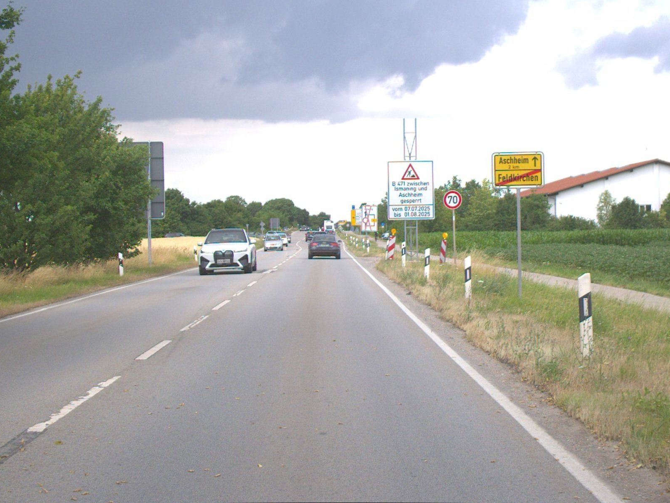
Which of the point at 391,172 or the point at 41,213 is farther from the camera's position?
the point at 391,172

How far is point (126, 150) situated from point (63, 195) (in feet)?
32.5

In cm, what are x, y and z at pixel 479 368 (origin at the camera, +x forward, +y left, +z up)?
(1628, -164, -132)

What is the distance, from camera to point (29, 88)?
119ft

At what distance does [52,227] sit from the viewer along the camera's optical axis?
43207 mm

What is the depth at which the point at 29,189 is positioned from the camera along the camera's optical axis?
3645 centimetres

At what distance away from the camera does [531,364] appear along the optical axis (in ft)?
50.7

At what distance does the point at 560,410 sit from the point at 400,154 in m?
49.2

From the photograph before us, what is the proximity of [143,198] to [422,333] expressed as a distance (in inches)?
1298

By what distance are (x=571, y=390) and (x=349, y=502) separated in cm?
512

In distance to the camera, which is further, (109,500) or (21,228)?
(21,228)

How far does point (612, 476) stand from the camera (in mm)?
9027

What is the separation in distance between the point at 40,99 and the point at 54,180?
23.7ft

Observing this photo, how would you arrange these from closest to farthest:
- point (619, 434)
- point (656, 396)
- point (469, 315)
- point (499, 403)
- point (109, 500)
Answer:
point (109, 500)
point (619, 434)
point (656, 396)
point (499, 403)
point (469, 315)

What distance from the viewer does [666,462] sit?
8943 mm

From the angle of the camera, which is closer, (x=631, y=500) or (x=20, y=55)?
(x=631, y=500)

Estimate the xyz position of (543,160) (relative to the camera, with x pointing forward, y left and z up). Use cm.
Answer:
(2703, -393, 170)

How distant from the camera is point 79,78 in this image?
44463mm

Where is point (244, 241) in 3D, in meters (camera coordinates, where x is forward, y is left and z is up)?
(53.67, 3.38, 0.39)

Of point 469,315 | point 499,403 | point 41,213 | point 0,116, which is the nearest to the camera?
point 499,403

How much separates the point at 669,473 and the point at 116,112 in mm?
37771

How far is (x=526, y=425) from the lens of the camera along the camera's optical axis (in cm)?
1137

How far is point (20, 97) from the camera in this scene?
34895 millimetres
